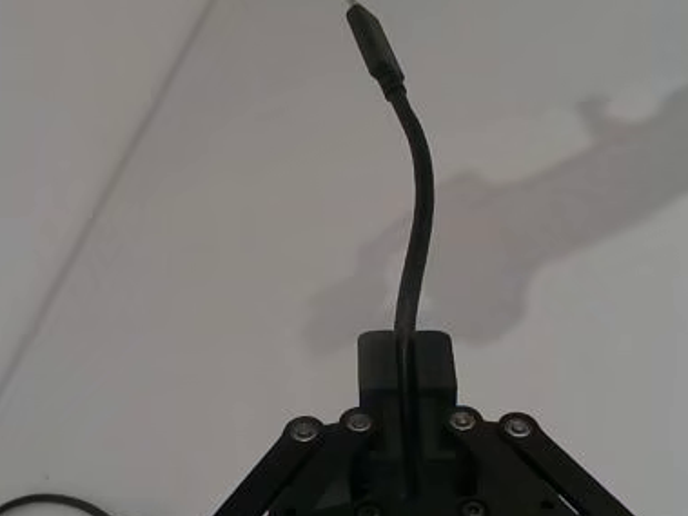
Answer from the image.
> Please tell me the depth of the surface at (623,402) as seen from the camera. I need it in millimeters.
261 mm
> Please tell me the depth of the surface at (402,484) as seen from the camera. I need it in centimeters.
14.3 cm
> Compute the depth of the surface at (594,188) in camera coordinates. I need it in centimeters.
32.5 cm
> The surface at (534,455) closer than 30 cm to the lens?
Yes
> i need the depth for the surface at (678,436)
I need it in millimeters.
244 mm
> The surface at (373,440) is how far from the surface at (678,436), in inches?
5.9 in
